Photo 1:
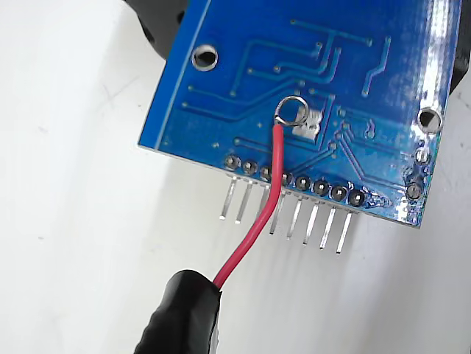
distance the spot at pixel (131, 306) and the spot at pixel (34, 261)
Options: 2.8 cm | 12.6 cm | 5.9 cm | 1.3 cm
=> 5.9 cm
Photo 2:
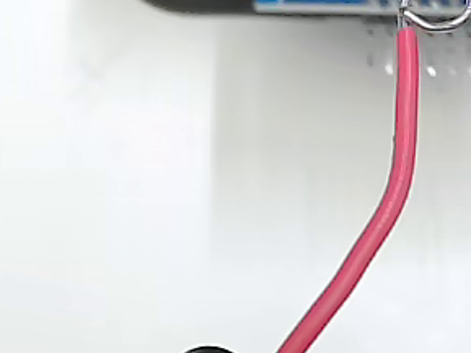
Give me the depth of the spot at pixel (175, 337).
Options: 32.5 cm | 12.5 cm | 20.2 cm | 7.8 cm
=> 32.5 cm
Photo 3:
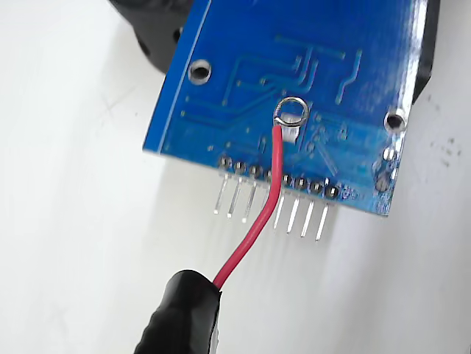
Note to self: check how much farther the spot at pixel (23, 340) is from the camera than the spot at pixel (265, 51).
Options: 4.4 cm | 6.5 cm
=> 6.5 cm
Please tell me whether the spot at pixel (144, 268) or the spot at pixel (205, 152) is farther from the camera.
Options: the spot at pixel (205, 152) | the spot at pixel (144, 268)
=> the spot at pixel (144, 268)
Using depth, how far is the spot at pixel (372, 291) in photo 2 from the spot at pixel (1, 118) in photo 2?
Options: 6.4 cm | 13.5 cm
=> 13.5 cm
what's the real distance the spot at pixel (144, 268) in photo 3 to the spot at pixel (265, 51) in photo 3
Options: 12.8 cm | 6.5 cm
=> 12.8 cm
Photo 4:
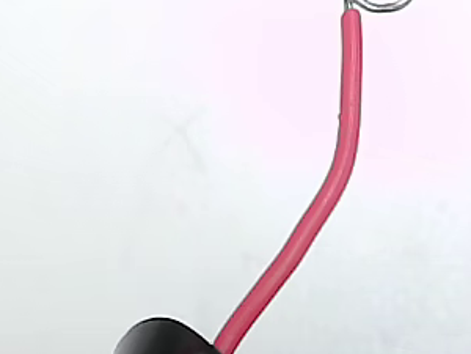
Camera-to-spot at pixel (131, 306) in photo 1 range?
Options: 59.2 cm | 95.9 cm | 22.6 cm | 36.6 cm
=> 22.6 cm
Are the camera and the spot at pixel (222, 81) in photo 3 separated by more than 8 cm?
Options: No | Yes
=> Yes
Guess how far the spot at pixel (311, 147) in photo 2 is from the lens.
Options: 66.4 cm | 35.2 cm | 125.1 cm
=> 35.2 cm
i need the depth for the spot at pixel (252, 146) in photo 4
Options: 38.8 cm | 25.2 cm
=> 25.2 cm
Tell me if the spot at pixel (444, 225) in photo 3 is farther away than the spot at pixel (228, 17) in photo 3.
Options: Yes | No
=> Yes
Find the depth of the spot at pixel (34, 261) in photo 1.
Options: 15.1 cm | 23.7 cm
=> 23.7 cm
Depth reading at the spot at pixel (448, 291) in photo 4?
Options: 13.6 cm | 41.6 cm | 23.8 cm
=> 23.8 cm
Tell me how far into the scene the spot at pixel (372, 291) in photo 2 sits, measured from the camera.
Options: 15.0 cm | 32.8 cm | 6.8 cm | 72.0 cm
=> 32.8 cm
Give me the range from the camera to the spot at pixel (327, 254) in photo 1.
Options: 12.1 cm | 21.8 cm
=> 21.8 cm
